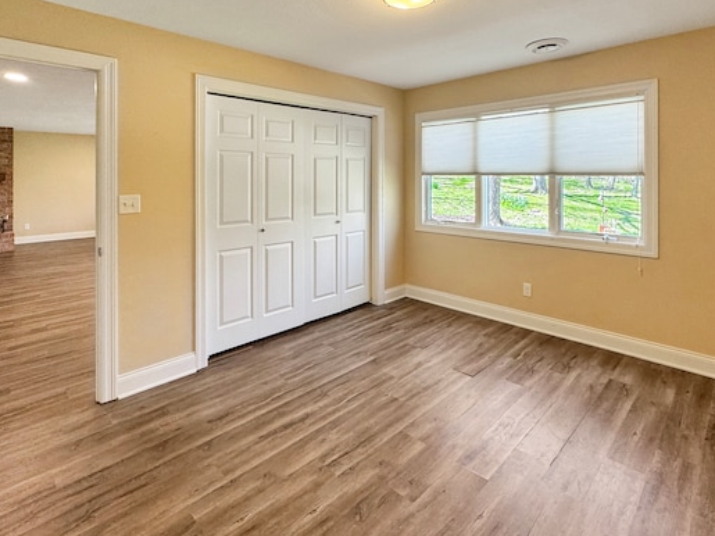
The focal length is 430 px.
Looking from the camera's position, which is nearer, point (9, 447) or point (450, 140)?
point (9, 447)

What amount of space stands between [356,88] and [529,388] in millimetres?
3278

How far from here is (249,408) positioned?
2797 millimetres

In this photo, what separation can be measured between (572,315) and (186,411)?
317 centimetres

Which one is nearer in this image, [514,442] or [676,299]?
[514,442]

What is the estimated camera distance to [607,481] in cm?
197

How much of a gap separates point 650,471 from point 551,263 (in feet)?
6.92

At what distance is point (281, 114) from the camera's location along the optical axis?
3865 millimetres

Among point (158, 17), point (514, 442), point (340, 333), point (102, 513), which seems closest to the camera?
point (102, 513)

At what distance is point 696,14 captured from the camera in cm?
256

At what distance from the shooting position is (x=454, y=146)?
4.50m

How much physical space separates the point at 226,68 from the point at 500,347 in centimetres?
316

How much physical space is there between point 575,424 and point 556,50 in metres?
2.79

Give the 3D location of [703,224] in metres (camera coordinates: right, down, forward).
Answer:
(2.49, -0.32, 2.90)

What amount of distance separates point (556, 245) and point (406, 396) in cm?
203

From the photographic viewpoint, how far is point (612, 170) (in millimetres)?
3313

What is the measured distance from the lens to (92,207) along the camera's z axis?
1057cm

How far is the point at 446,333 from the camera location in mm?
3970

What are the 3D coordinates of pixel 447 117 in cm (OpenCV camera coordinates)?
(97, -161, 449)

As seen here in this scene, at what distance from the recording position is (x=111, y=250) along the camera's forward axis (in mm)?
2922

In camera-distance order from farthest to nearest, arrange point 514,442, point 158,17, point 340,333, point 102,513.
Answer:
point 340,333, point 158,17, point 514,442, point 102,513

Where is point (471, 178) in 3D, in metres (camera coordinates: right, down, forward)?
(1.22, -0.96, 4.47)
